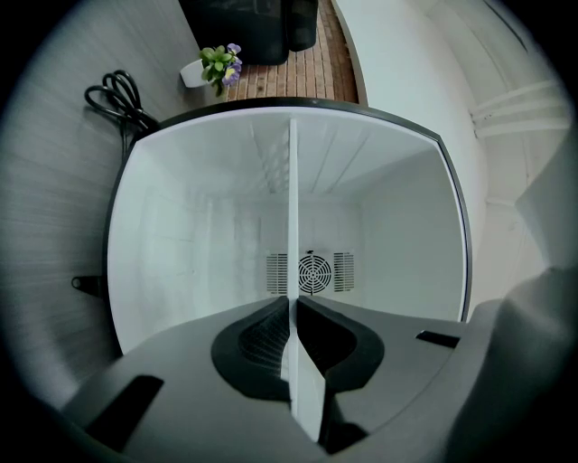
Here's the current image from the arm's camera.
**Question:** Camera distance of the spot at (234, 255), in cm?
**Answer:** Maybe 28.5 cm.

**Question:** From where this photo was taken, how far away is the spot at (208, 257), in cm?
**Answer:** 27.8 cm or so.

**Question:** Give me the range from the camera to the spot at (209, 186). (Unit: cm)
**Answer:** Depth: 23.5 cm.

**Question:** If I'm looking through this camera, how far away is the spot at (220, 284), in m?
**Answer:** Roughly 0.273 m from the viewpoint.

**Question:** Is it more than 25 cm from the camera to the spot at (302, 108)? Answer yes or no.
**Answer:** No

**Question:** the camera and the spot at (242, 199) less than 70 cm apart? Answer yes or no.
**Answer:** Yes

